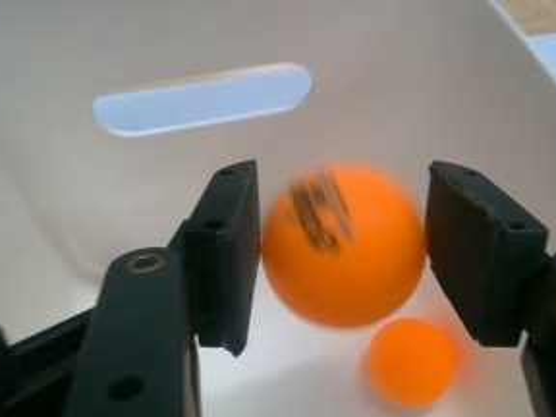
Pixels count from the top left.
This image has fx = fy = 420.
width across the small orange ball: 40 millimetres
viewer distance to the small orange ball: 193 millimetres
